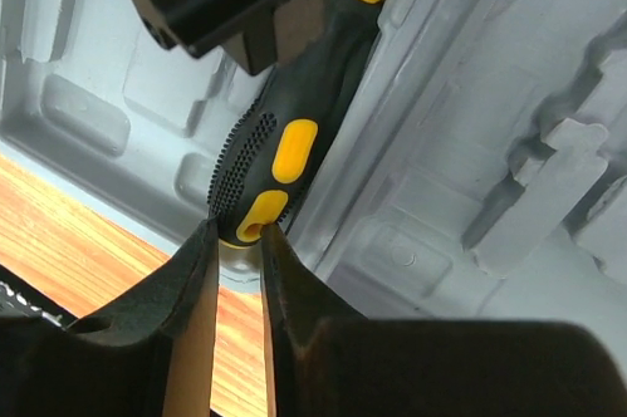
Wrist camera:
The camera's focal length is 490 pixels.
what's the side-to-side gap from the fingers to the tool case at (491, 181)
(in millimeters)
right by 68 mm
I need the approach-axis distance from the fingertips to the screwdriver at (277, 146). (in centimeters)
0.5 cm
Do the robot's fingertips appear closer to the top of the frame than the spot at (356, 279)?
yes
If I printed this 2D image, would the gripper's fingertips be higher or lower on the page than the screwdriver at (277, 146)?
lower
